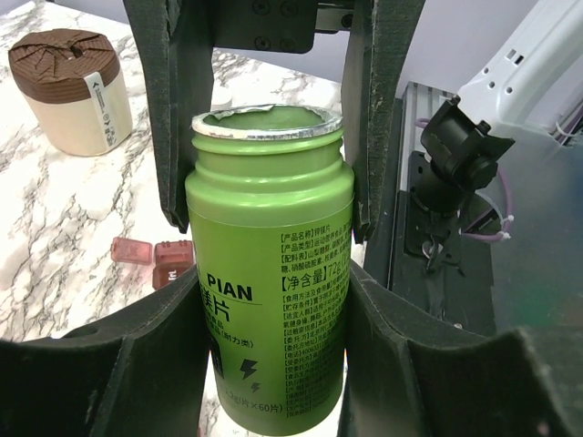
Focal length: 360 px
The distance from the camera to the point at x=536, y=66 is 32.1 cm.
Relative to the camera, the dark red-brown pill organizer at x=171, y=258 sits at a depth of 36.7 cm.
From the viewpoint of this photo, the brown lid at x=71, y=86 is 38.3 cm away.
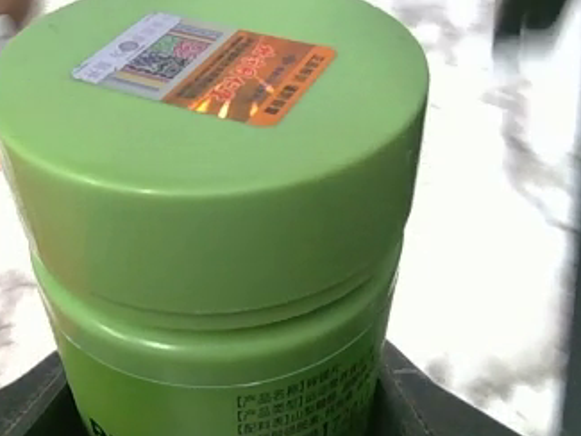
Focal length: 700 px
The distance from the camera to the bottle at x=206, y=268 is 6.8 cm.
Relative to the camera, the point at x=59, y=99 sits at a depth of 7.2 cm.
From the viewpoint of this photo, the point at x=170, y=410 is 8.4 cm away.
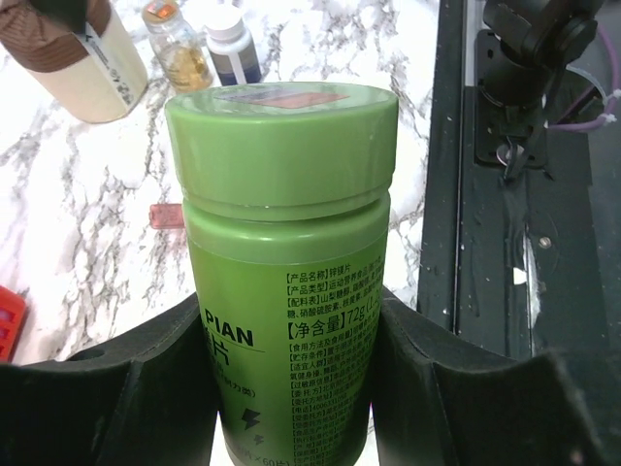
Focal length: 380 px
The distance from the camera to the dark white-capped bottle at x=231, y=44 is 40.0 cm.
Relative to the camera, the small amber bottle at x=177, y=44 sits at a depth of 41.3 cm.
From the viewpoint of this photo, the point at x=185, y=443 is 9.3 cm away.
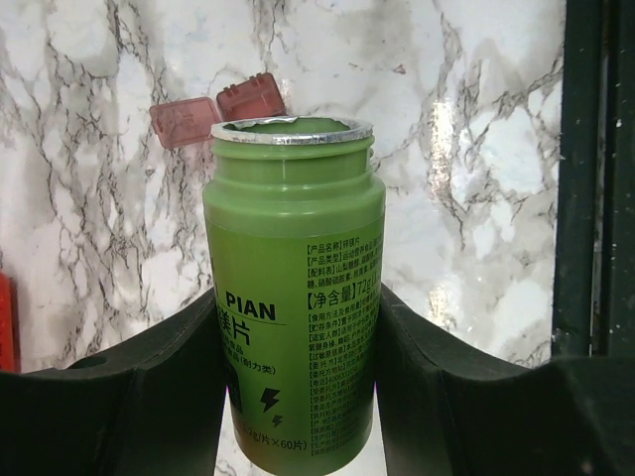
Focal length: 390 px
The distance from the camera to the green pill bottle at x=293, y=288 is 9.0 cm.
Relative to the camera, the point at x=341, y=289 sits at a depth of 9.3 cm.
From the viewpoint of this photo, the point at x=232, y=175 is 8.7 cm away.
